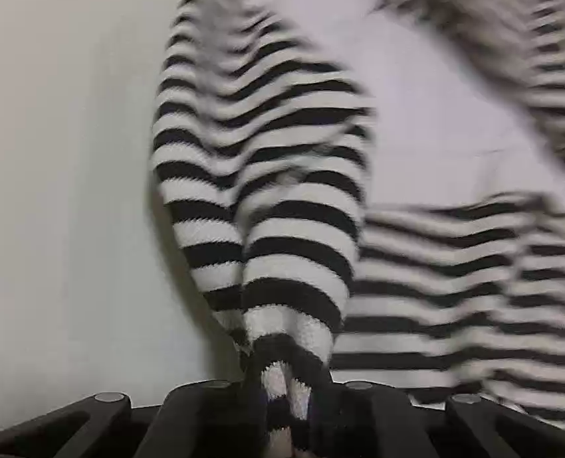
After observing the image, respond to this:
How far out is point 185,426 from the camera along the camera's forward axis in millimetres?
83

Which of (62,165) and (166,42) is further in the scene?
(166,42)

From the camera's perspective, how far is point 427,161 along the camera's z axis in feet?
0.82

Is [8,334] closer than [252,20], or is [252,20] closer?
[8,334]

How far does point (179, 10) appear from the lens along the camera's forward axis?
0.780 feet

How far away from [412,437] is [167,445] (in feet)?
0.14

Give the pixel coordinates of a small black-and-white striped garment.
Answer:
[274, 145]

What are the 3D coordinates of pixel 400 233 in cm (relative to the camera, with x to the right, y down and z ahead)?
(5.4, 0.2, 22.3)

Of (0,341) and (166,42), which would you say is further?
(166,42)

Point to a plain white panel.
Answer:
[435, 110]

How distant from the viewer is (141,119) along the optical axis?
0.23m

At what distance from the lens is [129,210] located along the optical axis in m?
0.21

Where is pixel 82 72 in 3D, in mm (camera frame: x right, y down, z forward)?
(-99, -78, 224)

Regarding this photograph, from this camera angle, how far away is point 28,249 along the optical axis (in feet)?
0.64

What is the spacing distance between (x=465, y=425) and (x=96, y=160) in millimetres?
190

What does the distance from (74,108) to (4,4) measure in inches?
3.38

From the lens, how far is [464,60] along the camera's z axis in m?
0.29

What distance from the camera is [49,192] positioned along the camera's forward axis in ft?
0.67
